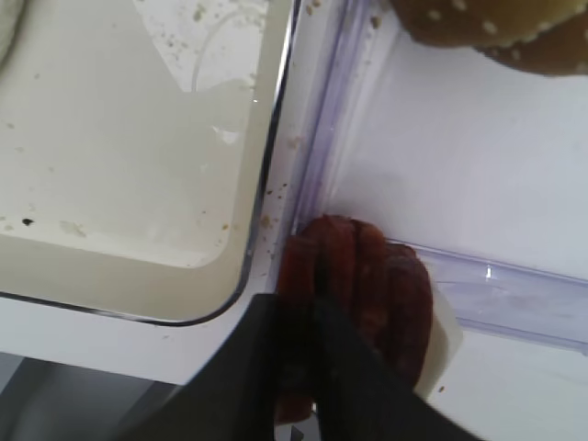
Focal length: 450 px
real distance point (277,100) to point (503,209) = 3.9 inches
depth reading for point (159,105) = 6.3 inches
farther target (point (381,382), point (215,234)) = point (215,234)
